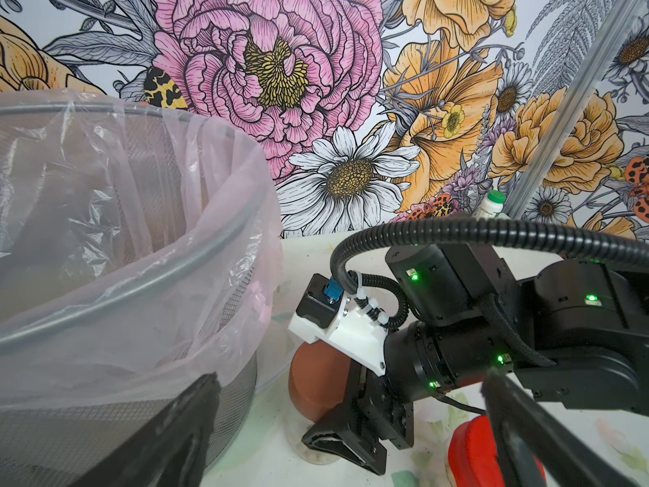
By how much should the gripper move forward to bring its tips level with the brown lid at <315, 380>? Answer: about 114 mm
By how much should the gripper move forward to bring its tips level with the thin plastic liner at <142, 210>? Answer: about 158 mm
Which way to the thin plastic liner at <142, 210> from the tool tip, left or right? Answer: left
Compute the lateral displacement of the brown lid at <315, 380> from the center of the fingertips. Answer: 38 mm left
